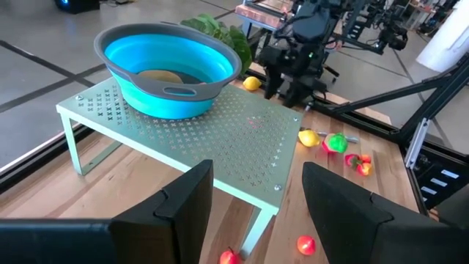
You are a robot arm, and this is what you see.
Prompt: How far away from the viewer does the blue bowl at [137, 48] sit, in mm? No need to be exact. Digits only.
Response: 382

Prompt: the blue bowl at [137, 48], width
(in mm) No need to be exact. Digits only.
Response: 166

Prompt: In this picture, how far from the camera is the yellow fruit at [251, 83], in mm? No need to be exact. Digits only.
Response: 755

